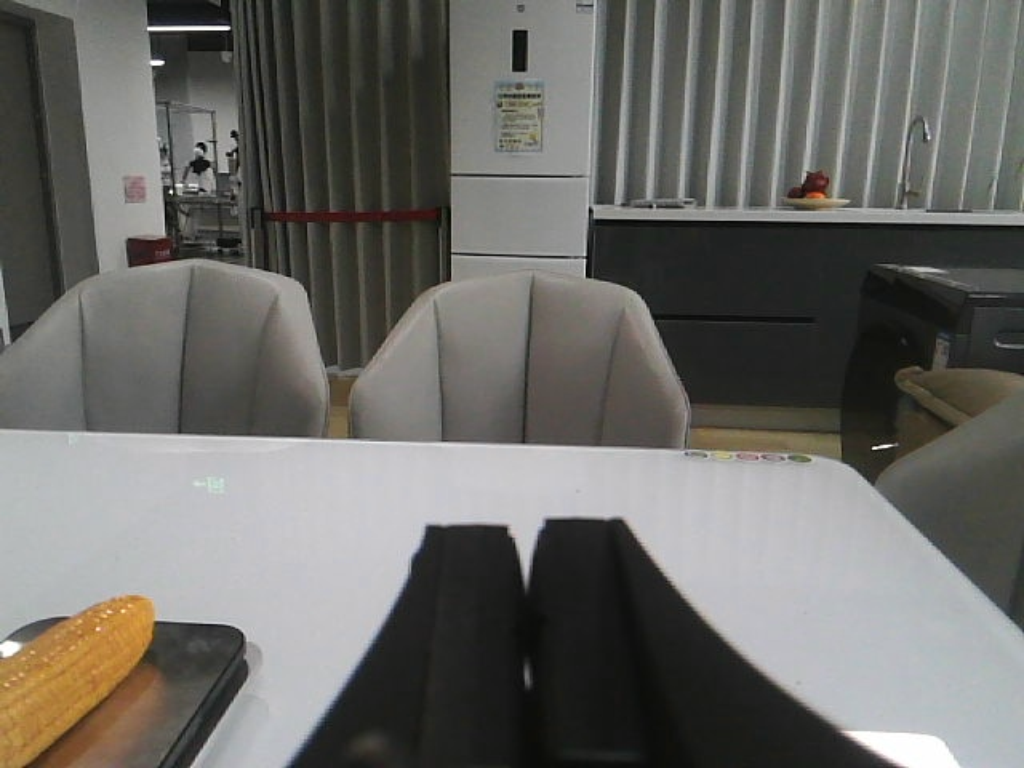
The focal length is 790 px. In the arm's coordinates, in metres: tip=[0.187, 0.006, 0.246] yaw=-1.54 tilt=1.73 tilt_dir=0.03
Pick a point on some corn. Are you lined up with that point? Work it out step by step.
Corn: pixel (76, 663)
Going straight down, the gripper lands at: (527, 581)
Offset right in the picture ≈ -0.214 m
Offset up in the picture ≈ 0.230 m (measured parallel to the ground, though from here the point appears below the landing spot)
Picture right, in the arm's axes = (cos(yaw), sin(yaw)) = (cos(-1.54), sin(-1.54)) = (0.031, -1.000)
Picture up, in the arm's axes = (-sin(yaw), cos(yaw)) = (1.000, 0.031)
Move = offset right × picture right + offset up × picture up = -0.214 × (0.031, -1.000) + 0.230 × (1.000, 0.031) = (0.223, 0.221) m
New position = tip + move = (0.187, 0.006) + (0.223, 0.221) = (0.410, 0.227) m
Distance to move = √(0.223² + 0.221²) = 0.314 m
Lined up (within 0.02 m)? 0.314 ≥ 0.02, so no
